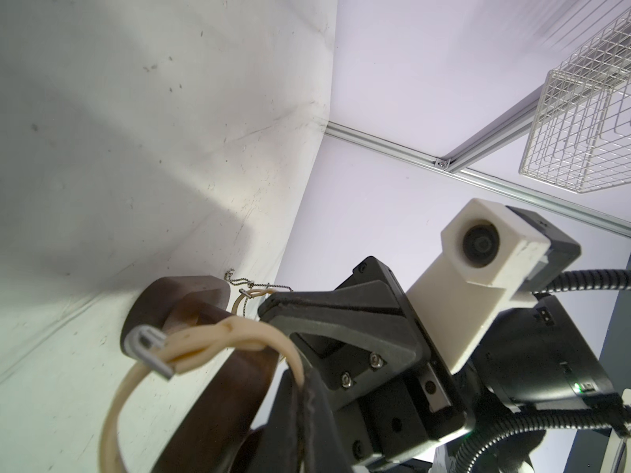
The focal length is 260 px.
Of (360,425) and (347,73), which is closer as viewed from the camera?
(360,425)

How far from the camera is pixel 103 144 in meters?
0.097

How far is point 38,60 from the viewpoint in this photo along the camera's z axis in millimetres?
69

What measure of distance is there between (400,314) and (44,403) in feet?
0.570

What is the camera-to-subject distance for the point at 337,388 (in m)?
0.150

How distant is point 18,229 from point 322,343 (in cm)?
14.3

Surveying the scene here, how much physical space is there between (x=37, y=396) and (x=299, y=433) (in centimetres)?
11.7

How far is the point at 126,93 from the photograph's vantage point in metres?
0.099

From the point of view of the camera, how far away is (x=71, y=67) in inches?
3.05

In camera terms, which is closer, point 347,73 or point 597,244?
point 347,73

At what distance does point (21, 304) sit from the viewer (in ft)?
0.283

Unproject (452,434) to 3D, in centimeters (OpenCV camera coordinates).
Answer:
(6.6, 9.0, 13.3)

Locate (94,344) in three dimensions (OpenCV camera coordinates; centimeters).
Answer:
(-11.0, 5.0, 12.7)

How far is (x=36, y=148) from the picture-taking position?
0.075 metres

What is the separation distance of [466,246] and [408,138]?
0.705 m

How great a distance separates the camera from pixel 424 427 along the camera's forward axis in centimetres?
13.7

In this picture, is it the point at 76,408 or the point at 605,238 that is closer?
the point at 76,408

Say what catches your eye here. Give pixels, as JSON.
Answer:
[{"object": "bar", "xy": [225, 393]}, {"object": "beige watch", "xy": [251, 334]}]
